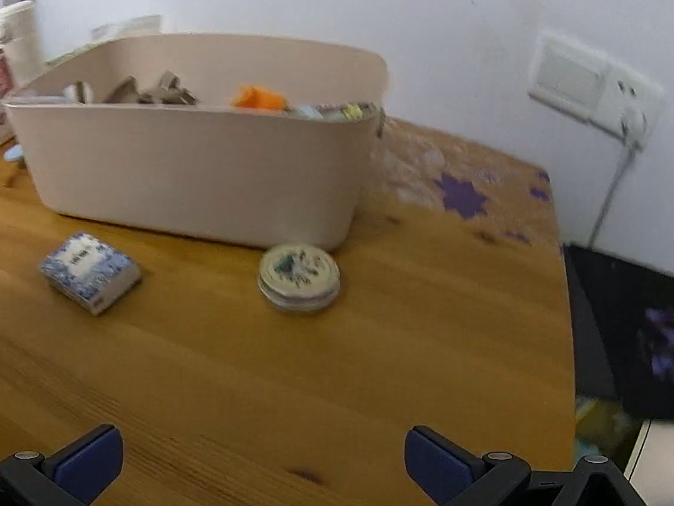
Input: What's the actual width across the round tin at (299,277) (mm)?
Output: Just about 52 mm.
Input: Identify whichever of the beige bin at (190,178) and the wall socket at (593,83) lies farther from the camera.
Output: I think the wall socket.
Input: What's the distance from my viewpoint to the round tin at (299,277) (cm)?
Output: Roughly 27.3 cm.
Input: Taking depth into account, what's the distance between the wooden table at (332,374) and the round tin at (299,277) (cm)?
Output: About 6.4 cm.
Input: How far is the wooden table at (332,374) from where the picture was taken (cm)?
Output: Roughly 25.1 cm.
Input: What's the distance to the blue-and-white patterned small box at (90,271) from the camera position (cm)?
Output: I'd estimate 27.5 cm.
